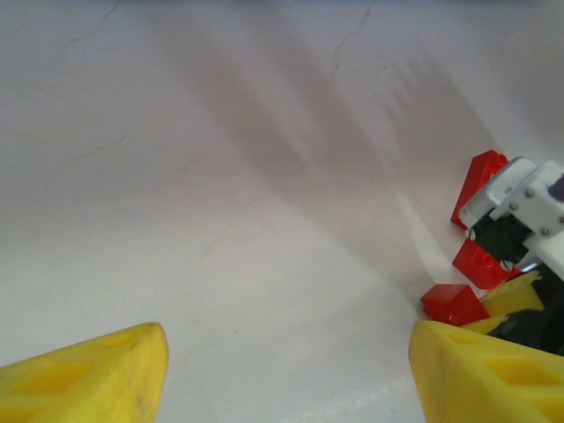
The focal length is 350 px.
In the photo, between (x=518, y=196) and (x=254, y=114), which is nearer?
(x=518, y=196)

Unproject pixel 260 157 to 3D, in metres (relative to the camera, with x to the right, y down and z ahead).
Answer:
(-0.015, -0.037, 0.238)

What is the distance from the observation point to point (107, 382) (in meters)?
0.065

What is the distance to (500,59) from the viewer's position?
0.322m

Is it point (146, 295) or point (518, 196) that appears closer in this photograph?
point (518, 196)

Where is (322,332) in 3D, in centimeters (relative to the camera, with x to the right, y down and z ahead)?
(2.6, 7.9, 22.4)

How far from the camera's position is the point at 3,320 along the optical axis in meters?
0.180

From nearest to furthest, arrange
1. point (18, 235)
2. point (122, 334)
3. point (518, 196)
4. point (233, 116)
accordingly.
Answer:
point (122, 334) < point (518, 196) < point (18, 235) < point (233, 116)

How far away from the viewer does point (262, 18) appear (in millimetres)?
261

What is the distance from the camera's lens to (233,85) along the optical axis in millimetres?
243

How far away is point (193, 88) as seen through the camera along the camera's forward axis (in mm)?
235

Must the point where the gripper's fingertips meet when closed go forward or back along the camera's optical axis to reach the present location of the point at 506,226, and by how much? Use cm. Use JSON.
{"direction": "forward", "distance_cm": 5.9}

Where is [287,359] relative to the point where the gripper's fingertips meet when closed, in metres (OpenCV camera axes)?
(0.002, 0.057, 0.122)

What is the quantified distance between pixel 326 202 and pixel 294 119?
0.064 meters

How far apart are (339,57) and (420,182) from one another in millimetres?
117

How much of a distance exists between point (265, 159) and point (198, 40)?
0.098 meters

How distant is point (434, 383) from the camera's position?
3.14 inches

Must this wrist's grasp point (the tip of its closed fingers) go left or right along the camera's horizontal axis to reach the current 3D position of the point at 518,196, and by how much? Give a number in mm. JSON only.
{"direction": "right", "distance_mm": 101}

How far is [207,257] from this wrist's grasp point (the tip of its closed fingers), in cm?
13.1

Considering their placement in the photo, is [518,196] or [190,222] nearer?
[518,196]

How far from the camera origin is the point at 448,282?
25.8 centimetres

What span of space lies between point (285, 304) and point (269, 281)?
18 millimetres

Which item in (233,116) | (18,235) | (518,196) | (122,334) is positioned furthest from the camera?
(233,116)

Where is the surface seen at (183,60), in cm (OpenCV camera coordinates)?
(-6.8, -10.4, 23.7)

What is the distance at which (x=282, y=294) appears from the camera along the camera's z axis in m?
0.223

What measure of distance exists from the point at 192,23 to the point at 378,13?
0.158 meters

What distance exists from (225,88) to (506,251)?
195 mm
